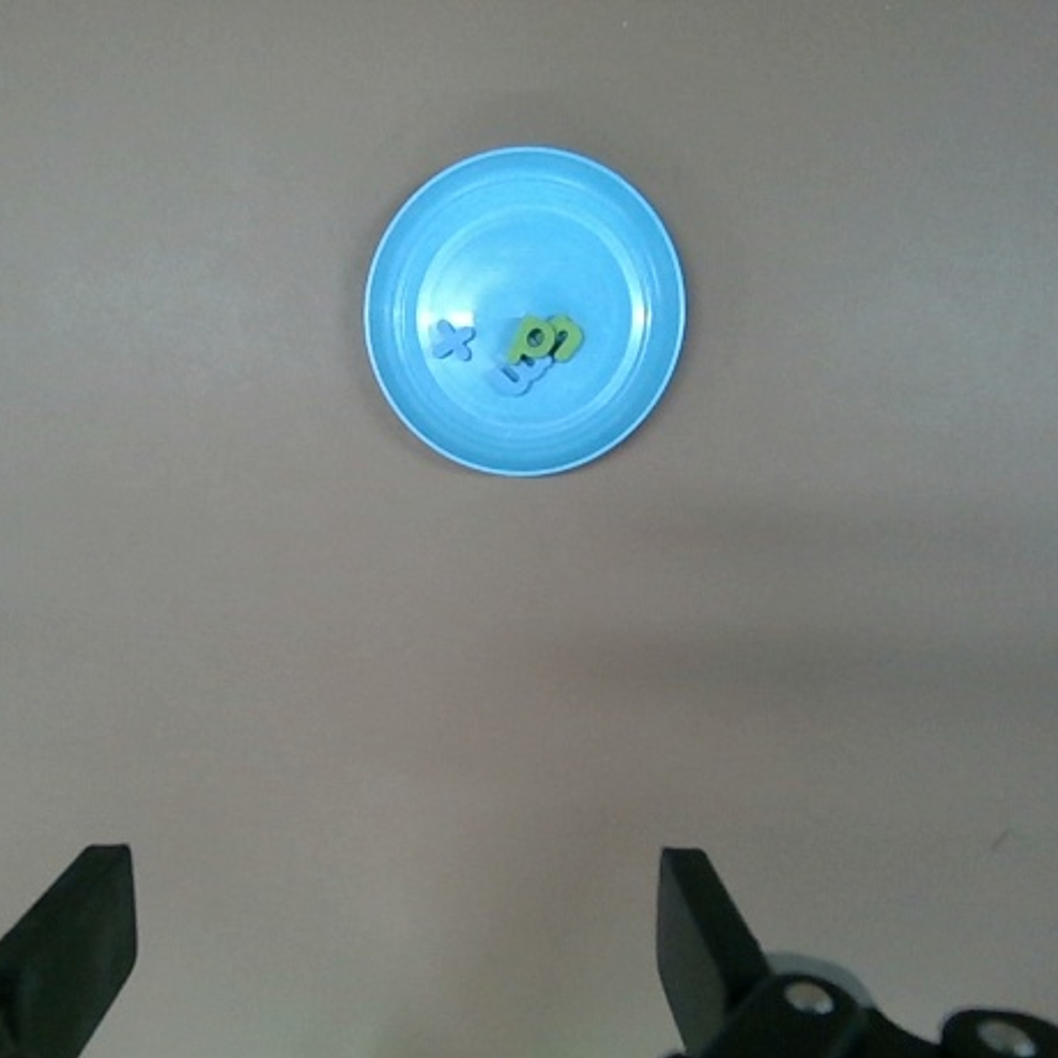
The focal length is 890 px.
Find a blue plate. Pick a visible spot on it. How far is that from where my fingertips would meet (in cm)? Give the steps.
Where the fingertips would meet: pixel (395, 899), depth ≈ 16.4 cm
Blue plate: pixel (527, 304), depth ≈ 57.2 cm
Ahead = object depth − fingertip depth = 57.2 − 16.4 = 40.8 cm
Right of the fingertips ≈ 5.9 cm
Down from the fingertips ≈ -22.7 cm
Straight-line distance = √(ahead² + right² + down²) = √(40.8² + 5.9² + (-22.7)²) = 47.1 cm
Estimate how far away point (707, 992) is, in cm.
12.1
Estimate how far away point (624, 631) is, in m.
0.611
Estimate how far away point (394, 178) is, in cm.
56.7
